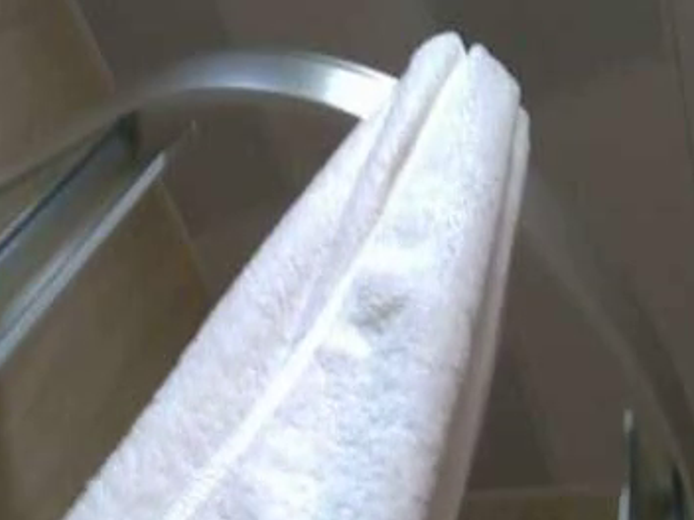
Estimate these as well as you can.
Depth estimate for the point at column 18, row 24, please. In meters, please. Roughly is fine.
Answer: About 1.06 meters.
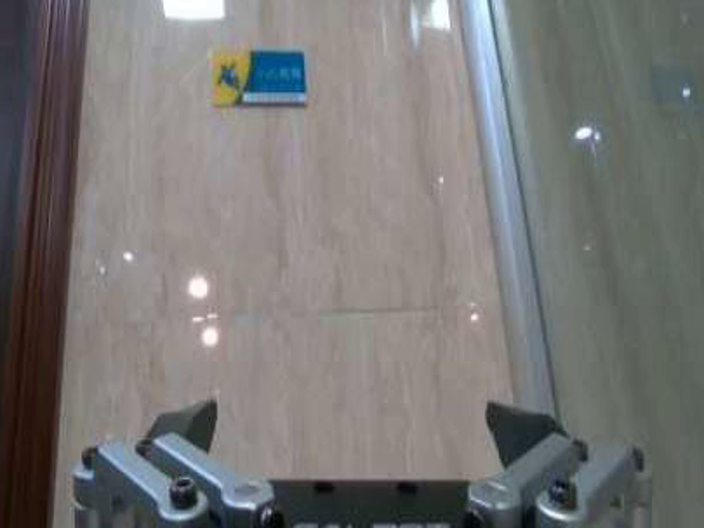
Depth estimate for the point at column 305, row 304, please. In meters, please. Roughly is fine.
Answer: About 0.66 meters.
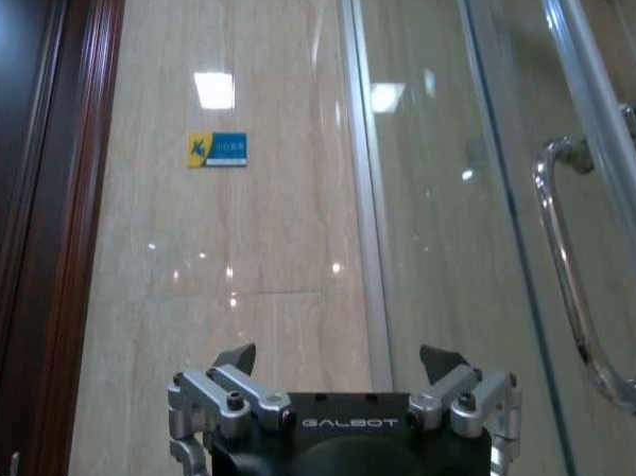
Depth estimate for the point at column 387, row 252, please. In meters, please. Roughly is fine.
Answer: About 0.68 meters.
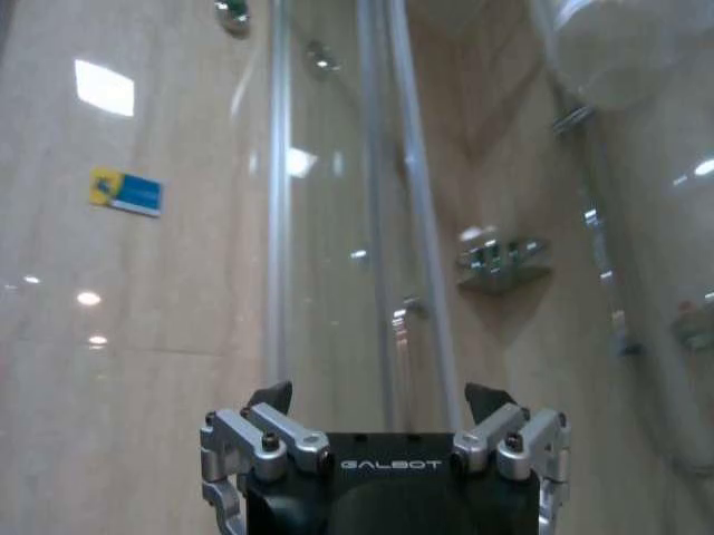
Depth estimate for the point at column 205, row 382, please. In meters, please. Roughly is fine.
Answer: About 0.71 meters.
